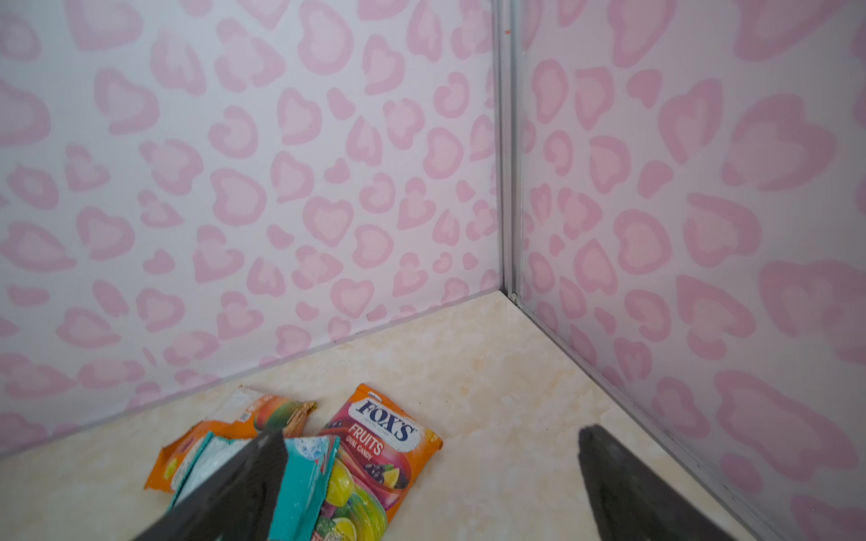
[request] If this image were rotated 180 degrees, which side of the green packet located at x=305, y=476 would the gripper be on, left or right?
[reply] left
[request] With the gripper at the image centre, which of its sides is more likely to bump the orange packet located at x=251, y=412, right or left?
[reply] left
